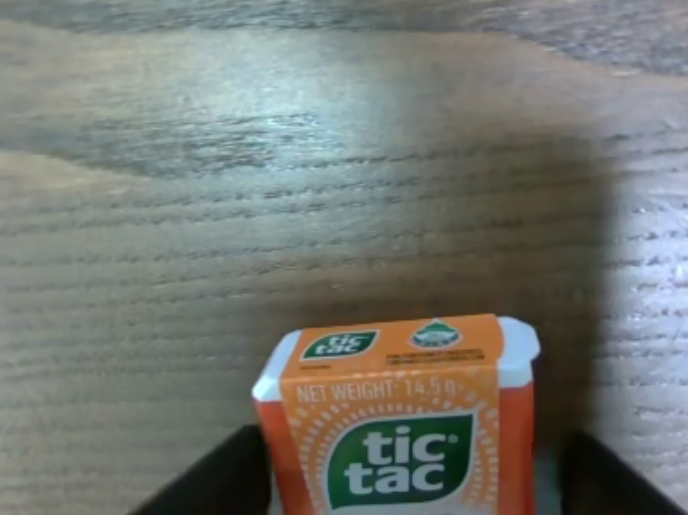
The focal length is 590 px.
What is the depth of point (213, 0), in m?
0.08
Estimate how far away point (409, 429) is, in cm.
7.7
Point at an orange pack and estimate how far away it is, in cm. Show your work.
Location: (393, 400)
Edges: (269, 443), (532, 443)
Size in pixels = 532 − 269 = 263 px
Real size ≈ 3.6 cm
Distance from the camera = focal length × real size ÷ size in pixels = 590 × 3.6 ÷ 263 = 8.1 cm
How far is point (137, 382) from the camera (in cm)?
9.6
